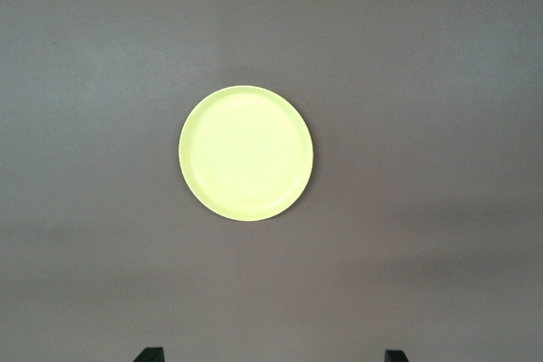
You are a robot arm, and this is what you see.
From this vantage point, how far off is the yellow plate near (x=246, y=152) in metres? No need to be exact. Reply in plain English.
=> The camera is 0.53 m from the yellow plate near (x=246, y=152).
Compute the x-y correction (tool frame, no approach) needed to point the gripper at the yellow plate near (x=246, y=152). In metres, please. No need to be exact. Reply in plain English.
=> Jog 0.07 m to the left and 0.12 m up.
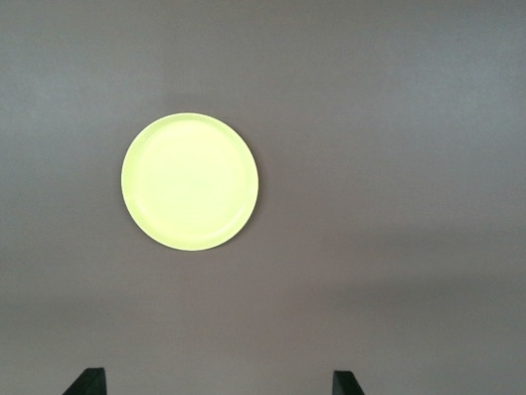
From this vantage point, how far off is the yellow plate near (x=190, y=173) in metres? No need to be exact. Reply in plain English.
=> The camera is 0.53 m from the yellow plate near (x=190, y=173).
Compute the x-y correction (tool frame, no approach) needed to point the gripper at the yellow plate near (x=190, y=173). In metres, please. No need to be exact. Reply in plain English.
=> Jog 0.07 m to the left and 0.11 m up.
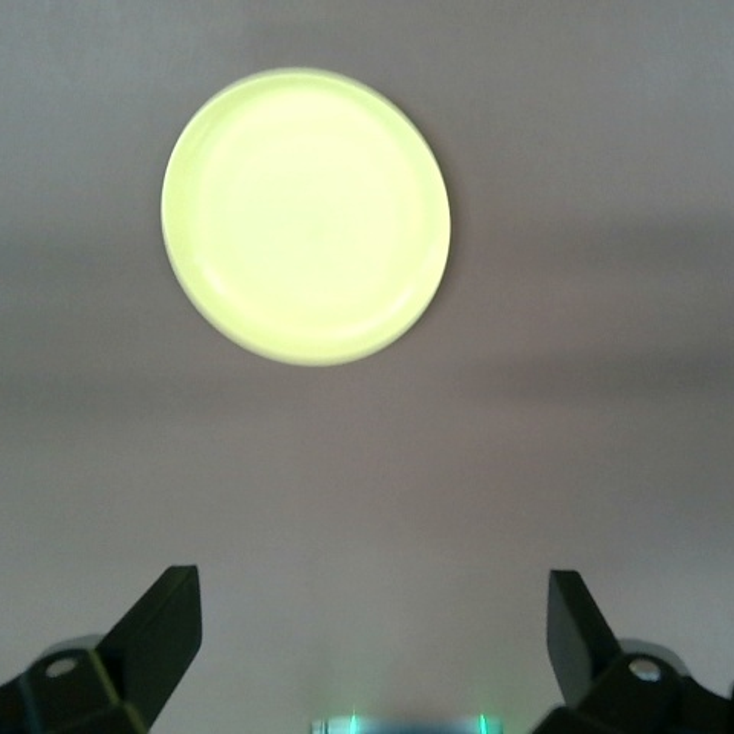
From this vantage point, how far off is the yellow plate near (x=305, y=210) in metres? No need to be exact. Reply in plain English.
=> The camera is 0.39 m from the yellow plate near (x=305, y=210).
Compute the x-y correction (tool frame, no approach) needed to point the gripper at the yellow plate near (x=305, y=210). In metres, please. No need to be exact. Reply in plain English.
=> Jog 0.06 m to the left and 0.14 m up.
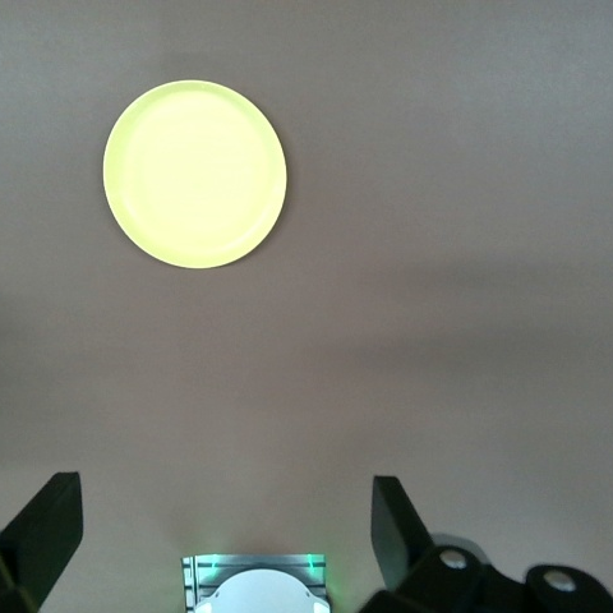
From this vantage point, how far off is the yellow plate near (x=194, y=173) in metres? No need to be exact. Reply in plain English.
=> The camera is 0.51 m from the yellow plate near (x=194, y=173).
Compute the x-y correction (tool frame, no approach) needed to point the gripper at the yellow plate near (x=194, y=173). In metres, please. No need to be exact. Reply in plain English.
=> Jog 0.06 m to the left and 0.16 m up.
